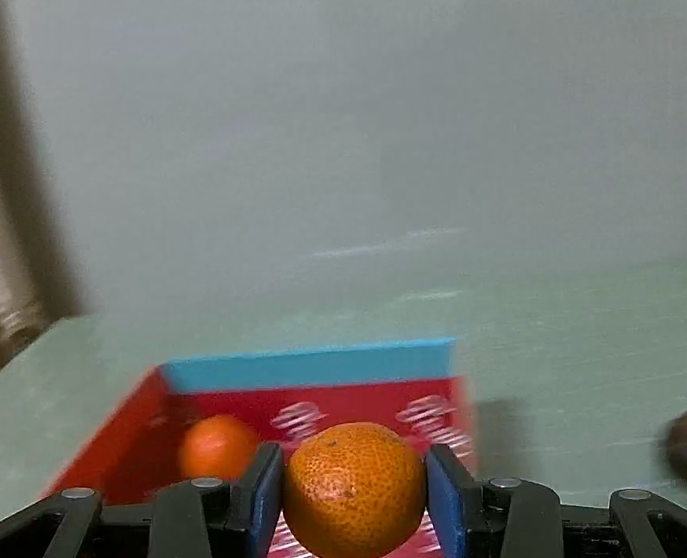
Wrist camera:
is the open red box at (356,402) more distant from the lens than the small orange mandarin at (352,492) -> yes
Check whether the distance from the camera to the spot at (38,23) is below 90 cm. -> yes
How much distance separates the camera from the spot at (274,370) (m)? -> around 0.300 m
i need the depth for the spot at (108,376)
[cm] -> around 44.1 cm
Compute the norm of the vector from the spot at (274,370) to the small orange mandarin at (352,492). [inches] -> around 7.1 in
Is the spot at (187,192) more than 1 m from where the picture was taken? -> no
